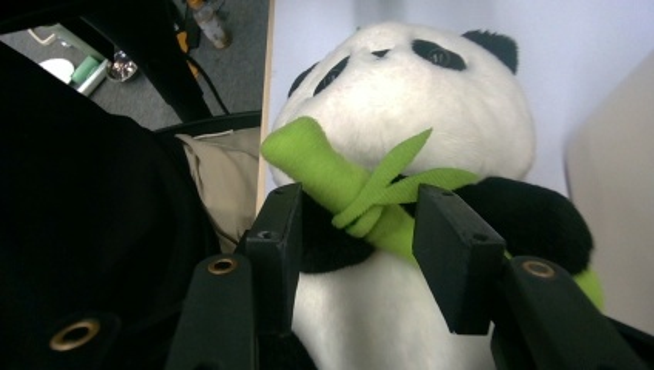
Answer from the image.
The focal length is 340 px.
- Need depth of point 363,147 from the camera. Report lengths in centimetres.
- 13.6 centimetres.
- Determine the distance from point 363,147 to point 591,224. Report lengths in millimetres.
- 175 millimetres.
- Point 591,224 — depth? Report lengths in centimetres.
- 21.0 centimetres.
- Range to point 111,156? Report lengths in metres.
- 0.321 metres.
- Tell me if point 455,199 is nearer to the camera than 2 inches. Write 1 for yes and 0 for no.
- 0
